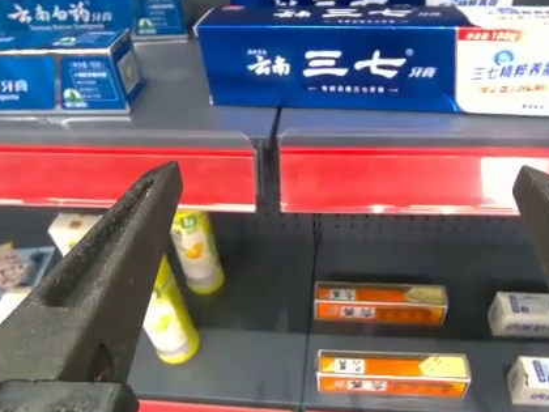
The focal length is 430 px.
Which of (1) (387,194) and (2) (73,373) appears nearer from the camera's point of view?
(2) (73,373)

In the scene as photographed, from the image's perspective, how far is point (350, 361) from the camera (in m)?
0.537

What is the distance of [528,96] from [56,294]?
0.268 metres

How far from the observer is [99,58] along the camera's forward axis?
260mm

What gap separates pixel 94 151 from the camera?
0.880 feet

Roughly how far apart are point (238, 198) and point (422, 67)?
0.136 m

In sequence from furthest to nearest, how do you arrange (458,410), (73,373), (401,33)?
1. (458,410)
2. (401,33)
3. (73,373)

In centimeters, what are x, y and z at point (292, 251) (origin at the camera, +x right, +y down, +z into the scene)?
(2.9, 7.3, 69.2)

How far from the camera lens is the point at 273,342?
596 mm

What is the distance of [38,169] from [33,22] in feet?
0.582

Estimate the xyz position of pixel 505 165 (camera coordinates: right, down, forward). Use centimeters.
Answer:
(13.7, -2.4, 24.5)

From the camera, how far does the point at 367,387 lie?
20.94 inches

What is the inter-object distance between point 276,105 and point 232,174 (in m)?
0.055

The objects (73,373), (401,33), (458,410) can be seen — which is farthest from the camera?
(458,410)

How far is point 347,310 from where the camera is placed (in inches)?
23.76

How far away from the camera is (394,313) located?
1.954ft

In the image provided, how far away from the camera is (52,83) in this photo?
0.905ft

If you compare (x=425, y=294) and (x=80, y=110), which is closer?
(x=80, y=110)

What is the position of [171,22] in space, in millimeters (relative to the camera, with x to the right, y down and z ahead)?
(-85, -154, 367)

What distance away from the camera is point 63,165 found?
0.277m

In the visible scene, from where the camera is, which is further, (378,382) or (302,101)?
(378,382)

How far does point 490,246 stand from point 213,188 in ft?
1.880

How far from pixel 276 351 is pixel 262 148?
0.407 meters
